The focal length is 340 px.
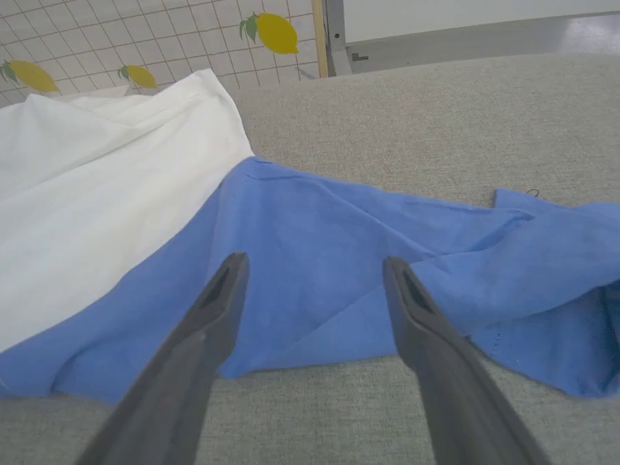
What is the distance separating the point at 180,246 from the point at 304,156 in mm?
104

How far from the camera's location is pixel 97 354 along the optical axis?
15.2cm

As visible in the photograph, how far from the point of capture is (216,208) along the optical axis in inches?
8.06

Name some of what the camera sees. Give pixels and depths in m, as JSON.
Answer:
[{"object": "lemon-patterned tiled wall", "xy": [68, 48], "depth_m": 0.677}]

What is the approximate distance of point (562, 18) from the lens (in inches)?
32.17

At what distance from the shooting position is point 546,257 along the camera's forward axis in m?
0.142

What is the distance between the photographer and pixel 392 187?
0.696 feet

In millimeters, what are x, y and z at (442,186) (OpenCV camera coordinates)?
(82, -29, 210)

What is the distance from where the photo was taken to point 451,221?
17.9 cm

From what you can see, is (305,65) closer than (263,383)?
No

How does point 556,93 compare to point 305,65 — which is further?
point 305,65

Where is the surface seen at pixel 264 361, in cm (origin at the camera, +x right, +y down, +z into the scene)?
(-2.0, 5.7, 14.8)

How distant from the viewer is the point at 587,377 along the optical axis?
137mm

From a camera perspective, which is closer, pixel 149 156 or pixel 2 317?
pixel 2 317

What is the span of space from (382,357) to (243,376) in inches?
2.51

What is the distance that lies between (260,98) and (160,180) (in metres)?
0.123

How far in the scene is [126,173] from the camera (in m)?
0.231

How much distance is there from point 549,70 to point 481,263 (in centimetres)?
23.3
